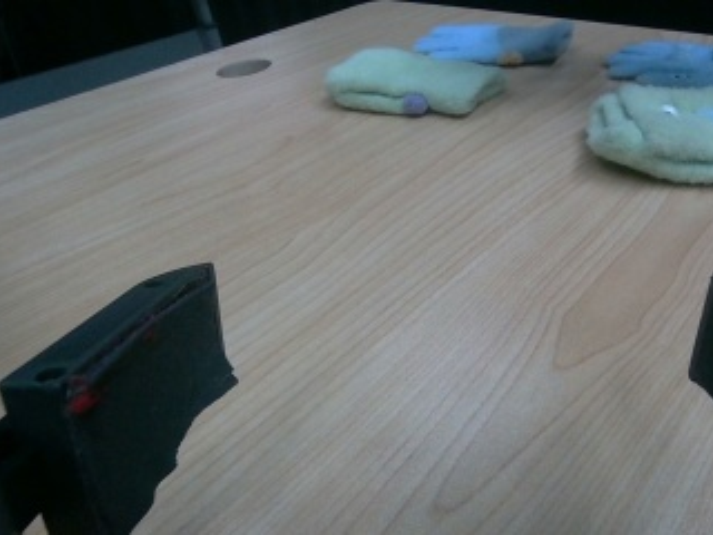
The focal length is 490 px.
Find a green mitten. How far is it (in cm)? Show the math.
Location: (391, 81)
Opposite edges: (329, 73), (495, 94)
Size in pixels = sqrt((495 - 329)**2 + (94 - 73)**2) = 167 px
True size ~ 11.3 cm
Distance = focal length * true size / size in pixels = 490 * 11.3 / 167 = 33.2 cm
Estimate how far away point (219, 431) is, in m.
0.148
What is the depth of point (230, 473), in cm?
13.7
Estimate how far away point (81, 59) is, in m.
1.459
